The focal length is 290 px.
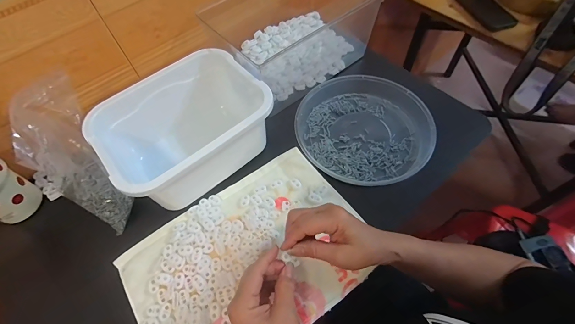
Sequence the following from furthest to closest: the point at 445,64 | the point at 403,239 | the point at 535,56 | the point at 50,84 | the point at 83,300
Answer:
the point at 445,64, the point at 535,56, the point at 83,300, the point at 50,84, the point at 403,239

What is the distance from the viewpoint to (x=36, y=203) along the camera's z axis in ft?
1.642

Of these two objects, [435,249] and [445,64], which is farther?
[445,64]

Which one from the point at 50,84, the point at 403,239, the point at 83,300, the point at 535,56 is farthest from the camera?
the point at 535,56

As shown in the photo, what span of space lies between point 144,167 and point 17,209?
200 mm

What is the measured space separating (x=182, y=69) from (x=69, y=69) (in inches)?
6.90

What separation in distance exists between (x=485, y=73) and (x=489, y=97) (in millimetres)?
118

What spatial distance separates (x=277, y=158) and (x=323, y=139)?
3.64 inches

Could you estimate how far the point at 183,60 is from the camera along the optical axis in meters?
0.497

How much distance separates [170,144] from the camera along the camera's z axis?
1.806 ft

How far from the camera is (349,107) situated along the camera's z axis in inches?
22.49

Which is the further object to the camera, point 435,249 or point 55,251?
point 55,251

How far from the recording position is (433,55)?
1570 mm

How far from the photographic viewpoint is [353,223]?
33.5 centimetres

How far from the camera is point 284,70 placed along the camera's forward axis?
605mm

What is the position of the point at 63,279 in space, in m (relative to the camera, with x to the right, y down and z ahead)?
(-0.367, 0.192, 0.475)

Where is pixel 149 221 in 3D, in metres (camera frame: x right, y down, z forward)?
(-0.272, 0.118, 0.570)

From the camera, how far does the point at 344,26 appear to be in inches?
26.38

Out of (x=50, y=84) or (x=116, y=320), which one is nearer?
(x=50, y=84)

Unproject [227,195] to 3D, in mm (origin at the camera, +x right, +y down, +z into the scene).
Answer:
(-100, 55, 481)

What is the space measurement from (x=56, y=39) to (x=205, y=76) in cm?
21.9

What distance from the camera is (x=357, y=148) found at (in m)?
0.518

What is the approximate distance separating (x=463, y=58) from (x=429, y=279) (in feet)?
4.939
